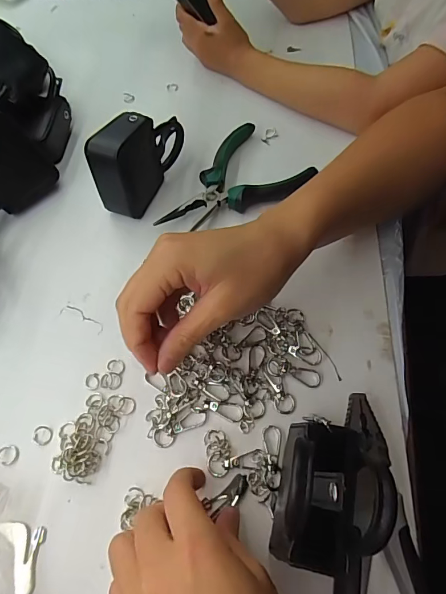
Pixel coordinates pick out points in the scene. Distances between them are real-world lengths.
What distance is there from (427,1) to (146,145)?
33.2 centimetres

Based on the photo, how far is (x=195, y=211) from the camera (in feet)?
1.185

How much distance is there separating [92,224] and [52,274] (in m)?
0.060

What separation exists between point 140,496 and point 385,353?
0.203 meters

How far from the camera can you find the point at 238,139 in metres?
0.395

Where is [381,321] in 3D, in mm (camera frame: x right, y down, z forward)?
(125, 19, 313)

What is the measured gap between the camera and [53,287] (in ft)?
1.125

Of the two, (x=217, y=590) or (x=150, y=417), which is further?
(x=150, y=417)

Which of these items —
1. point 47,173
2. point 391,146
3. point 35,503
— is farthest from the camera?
point 47,173

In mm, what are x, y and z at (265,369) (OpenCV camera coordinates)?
(32, 54, 300)

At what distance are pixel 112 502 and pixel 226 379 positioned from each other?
0.364 feet

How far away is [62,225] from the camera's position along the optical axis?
1.215 ft

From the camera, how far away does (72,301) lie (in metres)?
0.333

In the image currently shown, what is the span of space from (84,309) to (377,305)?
9.52 inches

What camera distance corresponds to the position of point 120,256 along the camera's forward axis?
0.353 m

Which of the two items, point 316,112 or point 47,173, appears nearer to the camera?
point 47,173

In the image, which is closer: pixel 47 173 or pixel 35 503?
pixel 35 503

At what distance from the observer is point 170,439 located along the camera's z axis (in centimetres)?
28.1

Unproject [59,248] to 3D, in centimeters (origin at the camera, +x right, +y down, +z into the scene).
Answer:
(-15.3, -4.6, 36.2)

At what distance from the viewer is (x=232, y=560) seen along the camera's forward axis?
0.192 metres

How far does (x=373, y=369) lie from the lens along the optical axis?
11.69 inches

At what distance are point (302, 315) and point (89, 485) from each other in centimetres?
19.7

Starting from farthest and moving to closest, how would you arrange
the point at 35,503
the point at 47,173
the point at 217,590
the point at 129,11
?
the point at 129,11 → the point at 47,173 → the point at 35,503 → the point at 217,590
